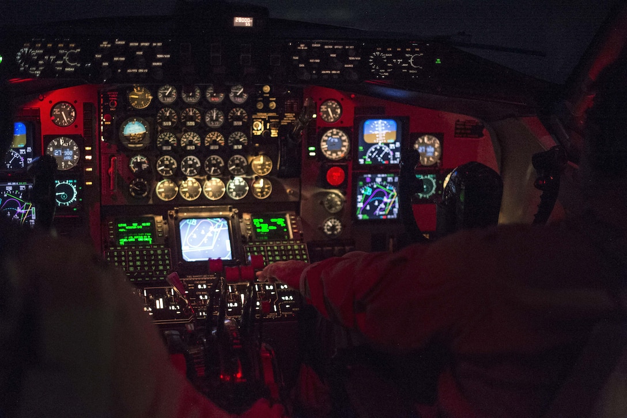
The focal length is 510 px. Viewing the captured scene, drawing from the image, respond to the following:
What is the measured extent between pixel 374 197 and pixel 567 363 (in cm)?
250

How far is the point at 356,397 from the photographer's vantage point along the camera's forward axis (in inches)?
81.7

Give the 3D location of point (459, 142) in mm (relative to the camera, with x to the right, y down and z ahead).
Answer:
(1027, -472, 3598)

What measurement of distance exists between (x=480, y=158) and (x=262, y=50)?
1731mm

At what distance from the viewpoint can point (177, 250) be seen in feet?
10.6

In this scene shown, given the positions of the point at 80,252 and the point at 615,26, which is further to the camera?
the point at 615,26

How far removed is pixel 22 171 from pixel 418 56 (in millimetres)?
2510

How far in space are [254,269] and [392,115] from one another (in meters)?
1.42

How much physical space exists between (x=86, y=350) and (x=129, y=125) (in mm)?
2796

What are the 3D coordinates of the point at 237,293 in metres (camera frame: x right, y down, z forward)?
(-0.46, 0.51, 3.12)

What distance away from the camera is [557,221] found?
1.02m

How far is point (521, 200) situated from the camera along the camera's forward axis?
335 cm

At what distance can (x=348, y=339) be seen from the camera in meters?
2.66

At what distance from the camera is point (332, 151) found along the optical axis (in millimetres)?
3445

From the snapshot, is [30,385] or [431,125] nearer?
[30,385]

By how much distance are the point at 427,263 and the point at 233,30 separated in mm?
2299

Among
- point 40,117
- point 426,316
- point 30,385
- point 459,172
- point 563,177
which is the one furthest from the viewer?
point 40,117

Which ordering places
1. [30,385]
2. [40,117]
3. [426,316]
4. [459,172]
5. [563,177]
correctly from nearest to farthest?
[30,385] < [426,316] < [459,172] < [563,177] < [40,117]

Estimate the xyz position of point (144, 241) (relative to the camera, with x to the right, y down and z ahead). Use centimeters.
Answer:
(-107, 20, 323)

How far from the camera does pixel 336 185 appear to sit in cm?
345

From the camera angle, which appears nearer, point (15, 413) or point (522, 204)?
point (15, 413)

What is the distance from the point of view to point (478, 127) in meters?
3.58

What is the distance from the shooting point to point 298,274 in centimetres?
126
